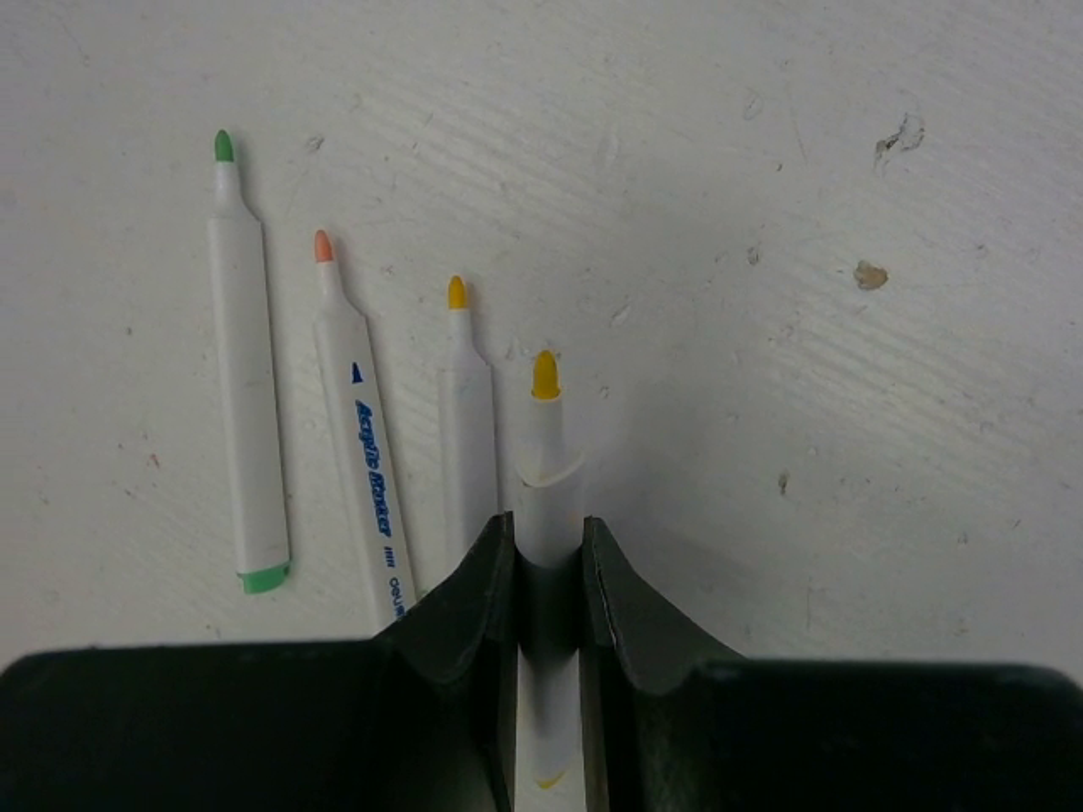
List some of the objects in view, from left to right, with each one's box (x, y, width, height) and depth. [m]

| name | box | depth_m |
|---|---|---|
| green marker | [208, 130, 83, 464] | 0.157 |
| orange marker | [315, 230, 101, 399] | 0.157 |

